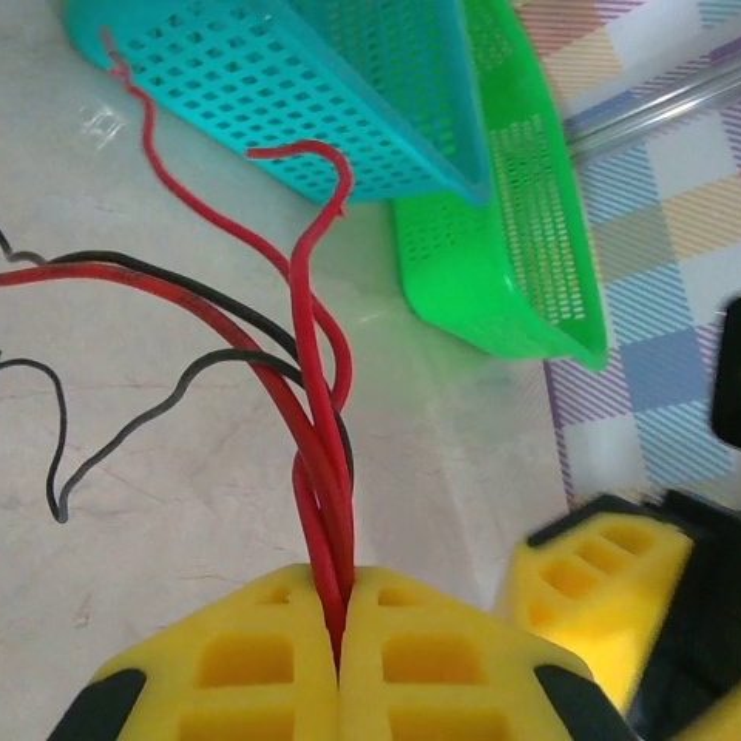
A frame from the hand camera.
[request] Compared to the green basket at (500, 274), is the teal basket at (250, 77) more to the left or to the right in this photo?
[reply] Left.
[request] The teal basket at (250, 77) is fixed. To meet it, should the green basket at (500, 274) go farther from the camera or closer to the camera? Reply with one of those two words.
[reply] Closer.
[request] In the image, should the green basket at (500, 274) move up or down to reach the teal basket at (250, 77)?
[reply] Up.
